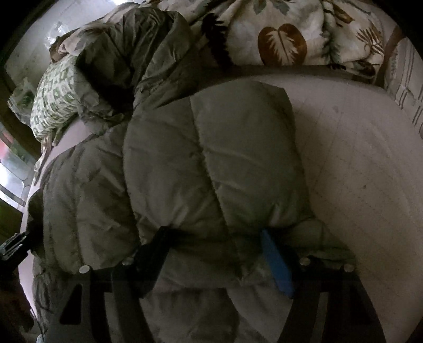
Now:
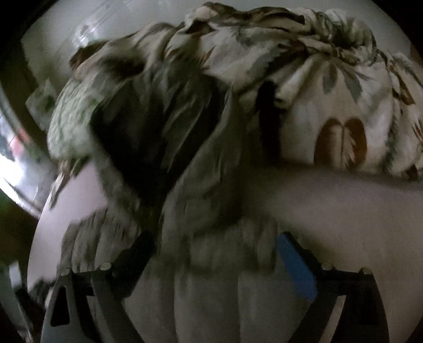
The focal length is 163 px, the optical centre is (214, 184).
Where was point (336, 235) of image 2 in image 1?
[306, 113]
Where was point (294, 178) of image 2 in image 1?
[249, 78]
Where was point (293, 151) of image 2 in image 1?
[240, 55]
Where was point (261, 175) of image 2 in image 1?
[218, 81]
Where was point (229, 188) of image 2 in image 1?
[184, 70]
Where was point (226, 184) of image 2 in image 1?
[181, 66]
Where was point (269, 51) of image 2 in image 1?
out of view
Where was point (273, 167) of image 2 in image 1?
[229, 76]
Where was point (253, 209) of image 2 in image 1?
hidden
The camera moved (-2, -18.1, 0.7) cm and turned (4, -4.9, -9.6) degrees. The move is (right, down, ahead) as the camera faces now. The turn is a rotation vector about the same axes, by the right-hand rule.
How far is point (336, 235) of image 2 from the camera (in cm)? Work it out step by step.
Same point in image 1: (306, 113)
Lens distortion: too large to triangulate
Depth by eye: about 23.2 cm
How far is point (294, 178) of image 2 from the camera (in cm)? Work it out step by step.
Same point in image 1: (249, 78)
Lens distortion: too large to triangulate
Depth by eye: about 29.3 cm
